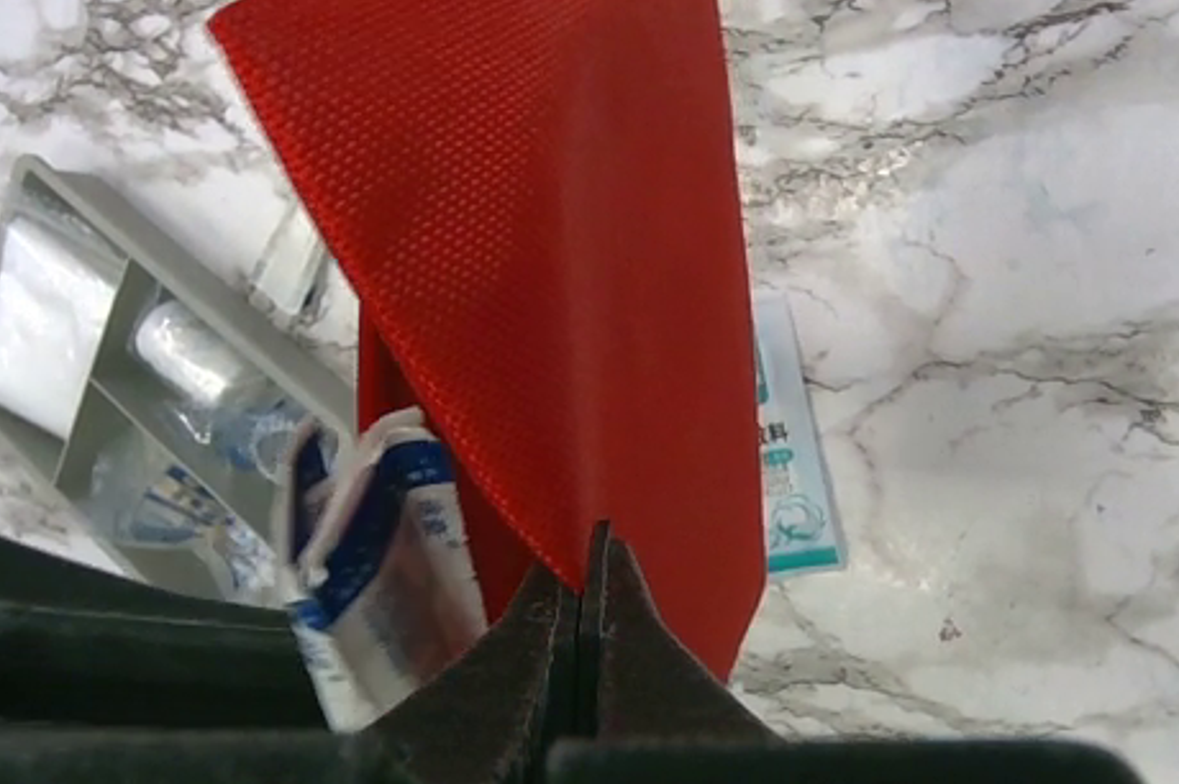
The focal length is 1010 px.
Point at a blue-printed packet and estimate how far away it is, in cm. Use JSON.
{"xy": [798, 511], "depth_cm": 35.6}
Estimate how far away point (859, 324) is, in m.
0.340
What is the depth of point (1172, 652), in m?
0.311
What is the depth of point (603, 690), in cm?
8.9
